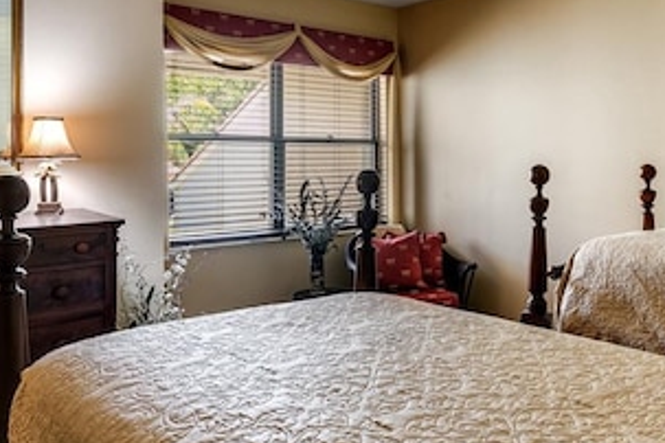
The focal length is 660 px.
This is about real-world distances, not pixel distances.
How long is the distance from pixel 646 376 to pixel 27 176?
8.47 ft

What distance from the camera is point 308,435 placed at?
1193 millimetres

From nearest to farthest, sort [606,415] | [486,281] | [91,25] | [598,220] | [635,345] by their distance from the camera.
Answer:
[606,415], [635,345], [91,25], [598,220], [486,281]

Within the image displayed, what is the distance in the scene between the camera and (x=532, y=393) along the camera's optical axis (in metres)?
1.36

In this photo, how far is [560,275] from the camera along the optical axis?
3117 mm

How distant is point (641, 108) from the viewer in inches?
139

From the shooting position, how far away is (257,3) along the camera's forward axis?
4207 mm

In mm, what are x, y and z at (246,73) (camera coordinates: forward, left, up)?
(4249, 540, 964)

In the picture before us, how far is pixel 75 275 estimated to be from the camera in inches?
104

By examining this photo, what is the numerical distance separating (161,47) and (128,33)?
162 millimetres

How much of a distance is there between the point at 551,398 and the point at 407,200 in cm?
368

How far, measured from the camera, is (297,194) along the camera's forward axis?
4.56 metres

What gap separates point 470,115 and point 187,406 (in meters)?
3.54

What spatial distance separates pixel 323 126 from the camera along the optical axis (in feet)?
15.3

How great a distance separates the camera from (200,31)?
3.90 metres

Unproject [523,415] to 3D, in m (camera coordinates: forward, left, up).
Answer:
(1.26, -0.36, -0.36)

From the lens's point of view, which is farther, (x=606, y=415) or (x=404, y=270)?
(x=404, y=270)

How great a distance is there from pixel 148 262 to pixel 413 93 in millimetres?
2442

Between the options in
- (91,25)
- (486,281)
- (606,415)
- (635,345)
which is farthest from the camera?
(486,281)

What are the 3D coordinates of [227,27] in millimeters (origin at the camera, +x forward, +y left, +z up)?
(4016, 634, 1195)

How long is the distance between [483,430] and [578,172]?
9.87ft

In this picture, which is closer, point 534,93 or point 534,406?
point 534,406

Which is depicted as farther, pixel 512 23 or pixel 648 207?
pixel 512 23
